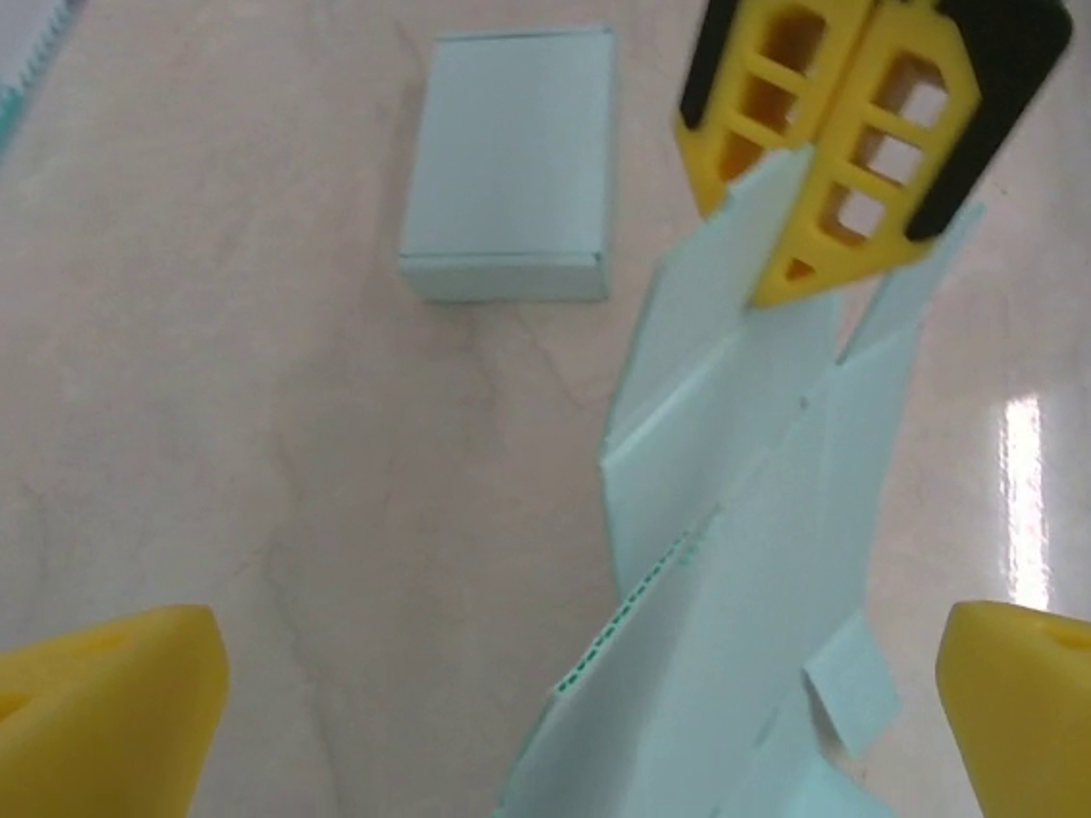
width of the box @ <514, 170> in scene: 104 millimetres
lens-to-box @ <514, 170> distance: 389 millimetres
